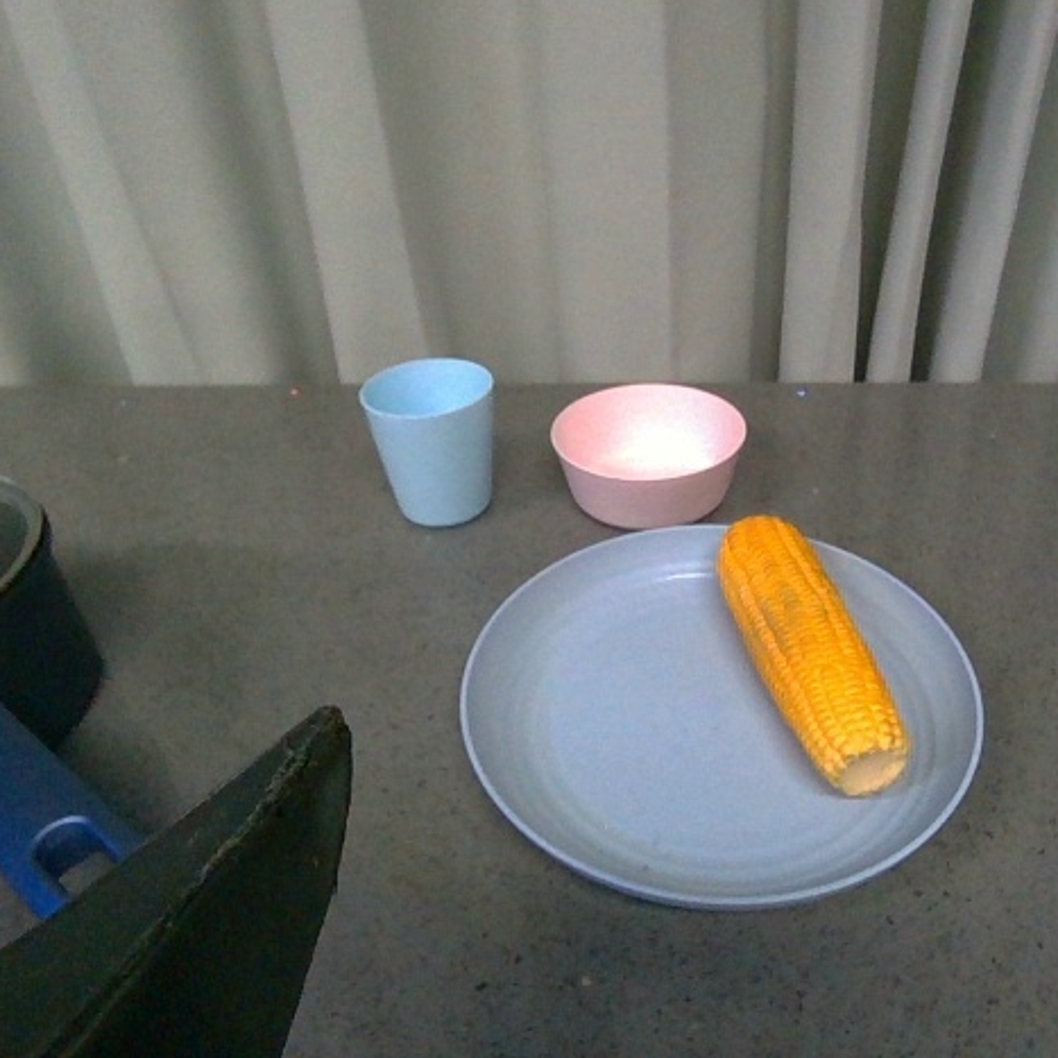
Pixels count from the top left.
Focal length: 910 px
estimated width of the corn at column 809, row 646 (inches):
1.9
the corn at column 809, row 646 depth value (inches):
15.2
